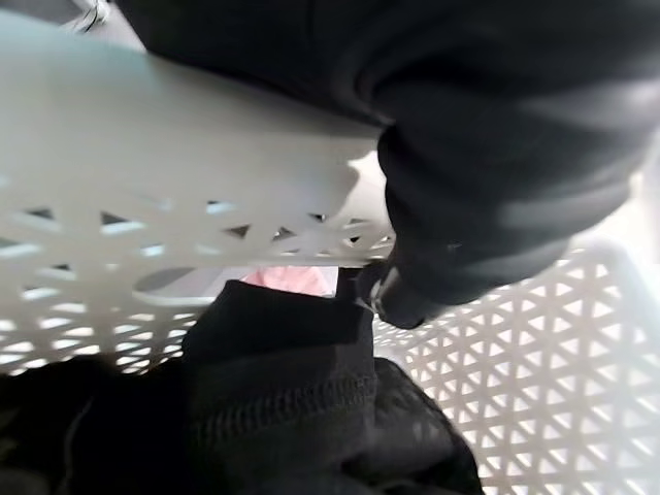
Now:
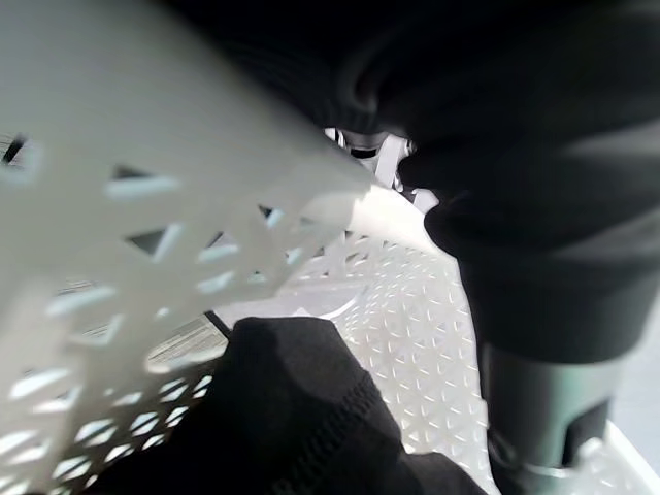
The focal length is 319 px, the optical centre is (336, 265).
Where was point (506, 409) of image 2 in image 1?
on the gripper
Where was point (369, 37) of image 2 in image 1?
moved
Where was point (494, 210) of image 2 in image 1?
on the gripper
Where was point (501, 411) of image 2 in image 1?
on the gripper
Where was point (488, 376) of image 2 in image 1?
on the gripper
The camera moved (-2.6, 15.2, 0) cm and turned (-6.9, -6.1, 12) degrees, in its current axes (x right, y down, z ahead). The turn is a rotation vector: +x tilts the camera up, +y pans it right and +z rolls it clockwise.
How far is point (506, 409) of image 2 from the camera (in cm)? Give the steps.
Match in image 1: it moves with the camera, so can't triangulate
Estimated depth ≈ 8.4 cm
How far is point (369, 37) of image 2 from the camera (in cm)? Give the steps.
Match in image 1: it moved, so can't triangulate
Estimated depth ≈ 4.9 cm
